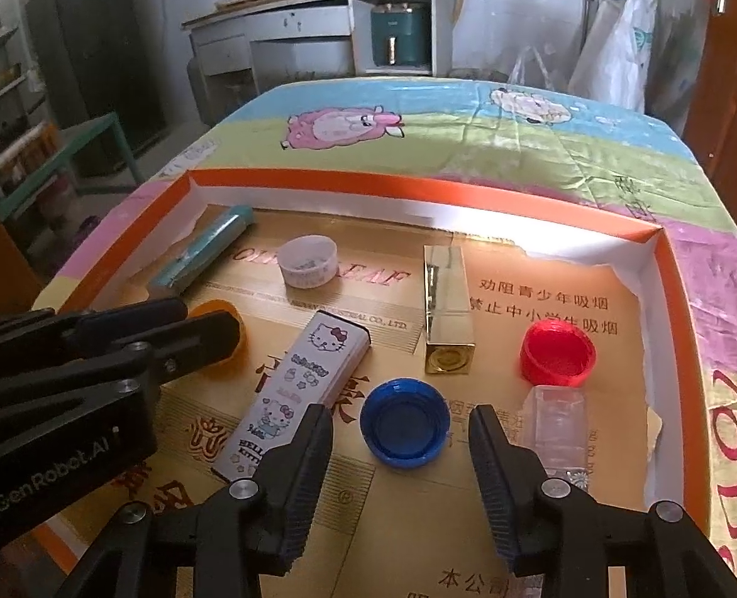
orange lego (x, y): orange lego not visible
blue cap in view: yes
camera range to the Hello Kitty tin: 0.14 metres
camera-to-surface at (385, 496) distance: 0.12 metres
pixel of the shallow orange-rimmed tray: (411, 186)
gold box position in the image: (447, 311)
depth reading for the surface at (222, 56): 1.49 metres
